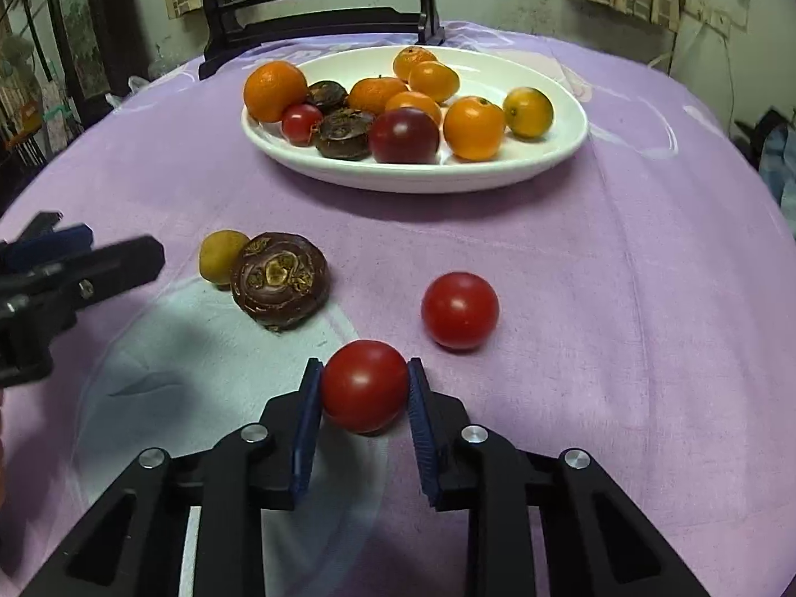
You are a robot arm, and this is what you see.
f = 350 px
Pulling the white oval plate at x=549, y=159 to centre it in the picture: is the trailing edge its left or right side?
right
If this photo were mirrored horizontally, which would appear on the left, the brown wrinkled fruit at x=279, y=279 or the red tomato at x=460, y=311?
the red tomato
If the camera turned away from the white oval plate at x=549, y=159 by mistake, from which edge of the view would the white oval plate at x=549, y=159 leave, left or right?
right
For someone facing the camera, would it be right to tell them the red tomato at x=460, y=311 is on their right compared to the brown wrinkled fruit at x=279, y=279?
no
